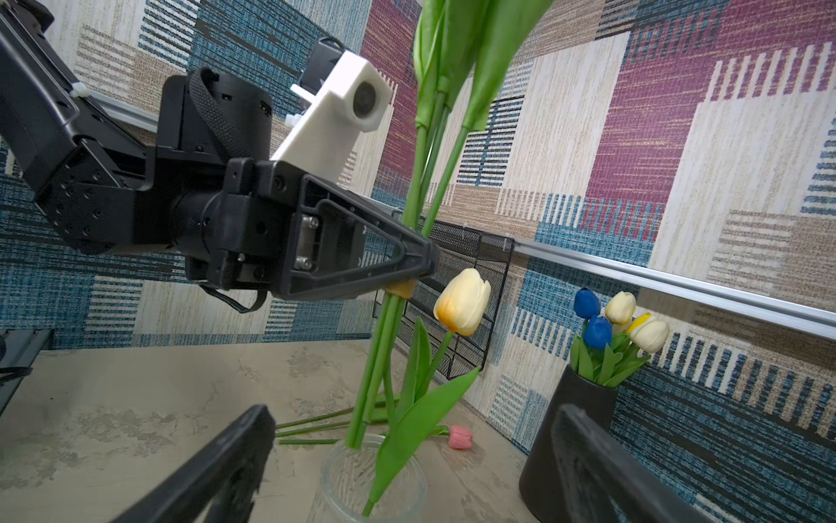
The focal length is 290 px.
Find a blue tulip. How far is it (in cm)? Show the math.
Position in the image: (599, 329)
Edges: (593, 347), (605, 318)
Size in pixels = sqrt((605 - 593)^2 + (347 - 318)^2) = 31 px
True size: about 4.2 cm
Depth = focal length * true size / size in pixels = 290 * 4.2 / 31 = 39.3 cm
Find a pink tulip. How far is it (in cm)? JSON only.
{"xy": [460, 442], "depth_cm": 53.2}
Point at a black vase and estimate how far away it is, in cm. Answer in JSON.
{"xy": [541, 489], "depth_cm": 44.5}
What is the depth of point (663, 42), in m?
0.529
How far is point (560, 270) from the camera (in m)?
0.630
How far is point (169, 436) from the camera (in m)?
0.399
